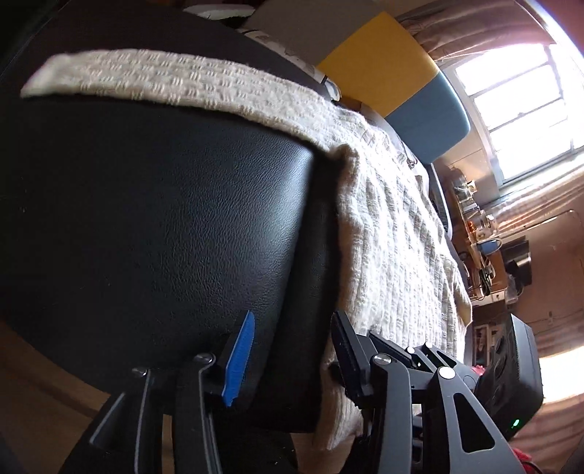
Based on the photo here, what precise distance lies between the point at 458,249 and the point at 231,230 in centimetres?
170.0

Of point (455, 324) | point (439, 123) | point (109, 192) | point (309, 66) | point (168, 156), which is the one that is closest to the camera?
point (109, 192)

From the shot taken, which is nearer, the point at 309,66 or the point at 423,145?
the point at 309,66

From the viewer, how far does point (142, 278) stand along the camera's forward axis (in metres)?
0.11

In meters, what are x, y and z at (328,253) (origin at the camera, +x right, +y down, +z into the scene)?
(0.033, 0.000, 0.196)

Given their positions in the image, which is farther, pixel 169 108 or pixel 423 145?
pixel 423 145

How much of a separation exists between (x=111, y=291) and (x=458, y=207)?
1527 mm

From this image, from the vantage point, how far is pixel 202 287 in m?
0.13

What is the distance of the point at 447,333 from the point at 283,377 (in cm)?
33.5

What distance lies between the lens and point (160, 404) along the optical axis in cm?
5.4

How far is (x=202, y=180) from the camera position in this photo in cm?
14.7

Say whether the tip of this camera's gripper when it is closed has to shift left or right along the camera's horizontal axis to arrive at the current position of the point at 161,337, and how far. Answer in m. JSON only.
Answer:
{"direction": "left", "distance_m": 0.071}

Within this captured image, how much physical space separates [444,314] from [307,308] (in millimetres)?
312

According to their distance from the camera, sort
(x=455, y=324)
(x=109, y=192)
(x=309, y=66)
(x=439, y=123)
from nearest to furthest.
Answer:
1. (x=109, y=192)
2. (x=455, y=324)
3. (x=309, y=66)
4. (x=439, y=123)

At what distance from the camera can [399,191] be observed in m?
0.34

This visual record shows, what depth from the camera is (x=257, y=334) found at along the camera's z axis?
0.14 metres

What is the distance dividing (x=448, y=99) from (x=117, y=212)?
121.5 cm

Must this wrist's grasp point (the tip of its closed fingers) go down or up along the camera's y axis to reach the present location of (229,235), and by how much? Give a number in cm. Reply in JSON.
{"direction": "up", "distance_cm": 4.7}

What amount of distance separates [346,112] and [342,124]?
1.96 inches

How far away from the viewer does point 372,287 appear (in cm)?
18.9

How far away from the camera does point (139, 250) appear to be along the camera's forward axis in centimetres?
10.9

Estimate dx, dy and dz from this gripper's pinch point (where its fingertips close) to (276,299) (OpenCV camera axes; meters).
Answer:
(-0.011, -0.002, 0.025)

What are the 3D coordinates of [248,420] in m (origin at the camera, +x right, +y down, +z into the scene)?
(-0.027, 0.104, 0.110)

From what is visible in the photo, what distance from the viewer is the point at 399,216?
298 millimetres

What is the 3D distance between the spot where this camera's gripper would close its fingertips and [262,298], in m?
0.03

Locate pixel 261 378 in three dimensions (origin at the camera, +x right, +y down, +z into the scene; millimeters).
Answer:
(-20, 81, 129)

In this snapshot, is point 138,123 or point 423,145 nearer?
point 138,123
